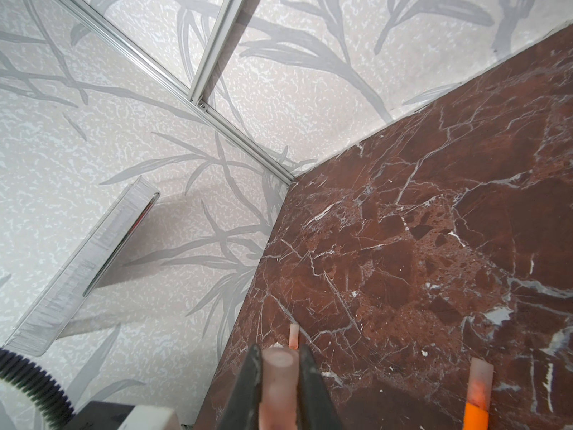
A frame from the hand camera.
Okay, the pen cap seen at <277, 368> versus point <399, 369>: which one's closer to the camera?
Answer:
The pen cap seen at <277, 368>.
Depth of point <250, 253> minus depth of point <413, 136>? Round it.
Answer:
30 centimetres.
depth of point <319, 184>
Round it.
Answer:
67 centimetres.
